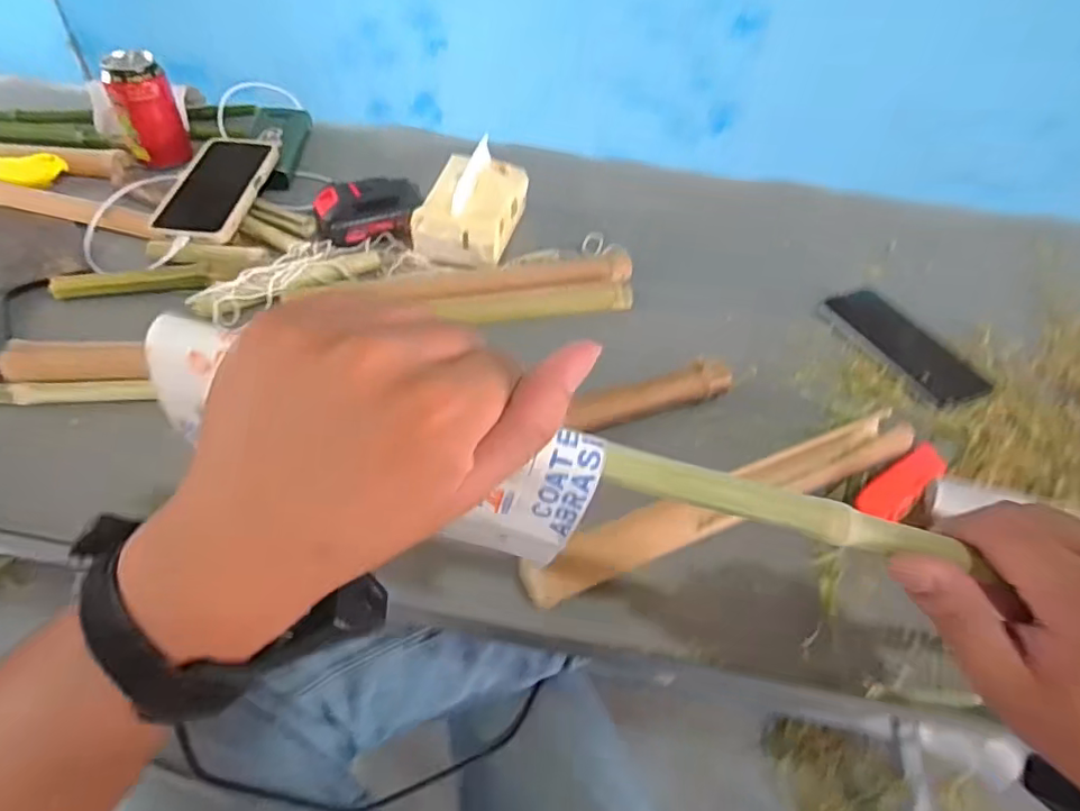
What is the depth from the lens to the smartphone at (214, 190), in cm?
68.1
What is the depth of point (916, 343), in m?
0.60
